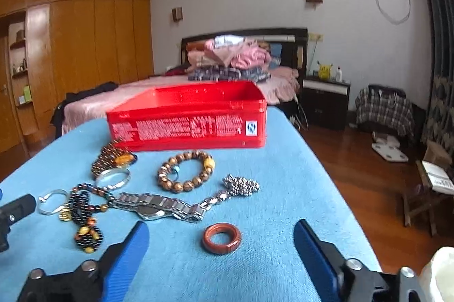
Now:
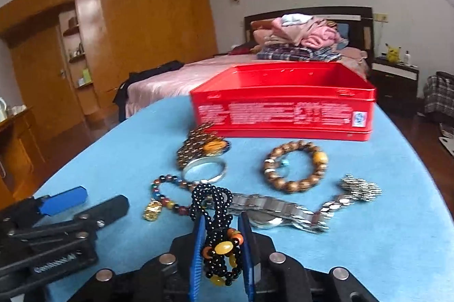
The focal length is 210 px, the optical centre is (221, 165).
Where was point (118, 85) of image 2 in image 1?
[56, 105]
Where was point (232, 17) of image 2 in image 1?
[170, 39]
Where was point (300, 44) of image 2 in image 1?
[229, 65]
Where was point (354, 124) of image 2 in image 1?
[247, 133]
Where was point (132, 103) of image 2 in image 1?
[67, 124]
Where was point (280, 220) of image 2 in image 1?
[163, 212]
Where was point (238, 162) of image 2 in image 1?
[140, 171]
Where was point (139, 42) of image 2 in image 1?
[79, 61]
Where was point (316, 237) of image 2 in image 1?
[193, 225]
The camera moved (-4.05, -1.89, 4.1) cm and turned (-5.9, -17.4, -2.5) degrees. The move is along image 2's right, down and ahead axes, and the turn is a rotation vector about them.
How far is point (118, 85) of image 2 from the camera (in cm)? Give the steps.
Same point in image 1: (56, 105)
Lens distortion: too large to triangulate
Estimated depth ≈ 275.8 cm
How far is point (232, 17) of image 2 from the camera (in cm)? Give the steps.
Same point in image 1: (170, 39)
Lens distortion: too large to triangulate
Estimated depth ≈ 286.8 cm
